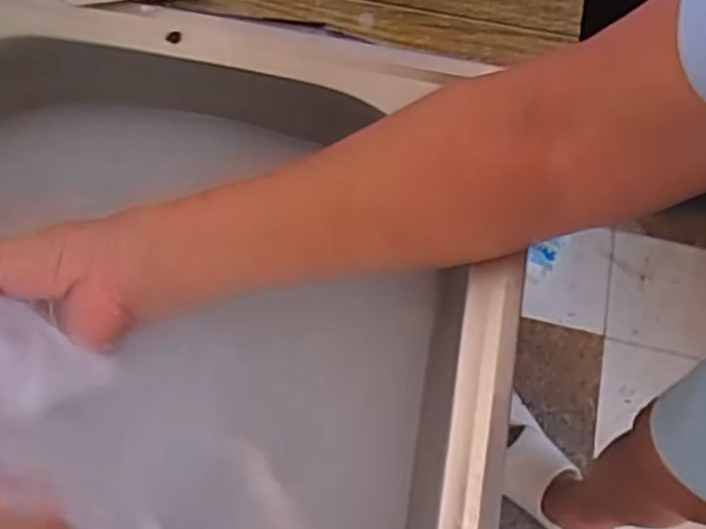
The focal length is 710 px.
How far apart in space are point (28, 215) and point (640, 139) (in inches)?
15.19

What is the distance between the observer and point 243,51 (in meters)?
0.39

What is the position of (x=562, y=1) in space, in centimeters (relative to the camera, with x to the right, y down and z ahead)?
(12.3, -15.5, 41.7)

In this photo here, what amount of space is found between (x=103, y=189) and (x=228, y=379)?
168 millimetres

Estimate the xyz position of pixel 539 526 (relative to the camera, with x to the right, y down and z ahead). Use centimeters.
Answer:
(28.1, 39.7, 111.5)

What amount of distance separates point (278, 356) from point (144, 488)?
99mm

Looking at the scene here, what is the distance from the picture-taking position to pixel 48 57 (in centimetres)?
40.7

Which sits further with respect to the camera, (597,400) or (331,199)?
(597,400)

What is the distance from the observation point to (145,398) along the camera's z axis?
0.38 metres

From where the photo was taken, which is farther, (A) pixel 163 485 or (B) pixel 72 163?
(B) pixel 72 163

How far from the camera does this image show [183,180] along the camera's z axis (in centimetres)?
46.6

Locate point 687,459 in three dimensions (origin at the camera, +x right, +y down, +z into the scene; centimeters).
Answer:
(26.6, 15.5, 59.1)

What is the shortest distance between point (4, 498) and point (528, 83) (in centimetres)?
28.3

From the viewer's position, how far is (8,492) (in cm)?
29.6

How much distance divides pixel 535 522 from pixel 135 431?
2.937 ft

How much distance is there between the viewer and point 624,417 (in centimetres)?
115.4

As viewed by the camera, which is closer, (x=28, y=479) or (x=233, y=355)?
(x=28, y=479)

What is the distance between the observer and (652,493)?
785mm

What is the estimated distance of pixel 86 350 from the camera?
1.211ft

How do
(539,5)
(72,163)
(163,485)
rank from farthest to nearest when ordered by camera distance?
(72,163)
(539,5)
(163,485)

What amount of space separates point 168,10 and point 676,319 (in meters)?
1.08

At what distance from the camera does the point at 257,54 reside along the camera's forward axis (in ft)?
1.28

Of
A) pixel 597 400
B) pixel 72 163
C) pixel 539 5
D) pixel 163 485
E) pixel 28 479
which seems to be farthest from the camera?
pixel 597 400
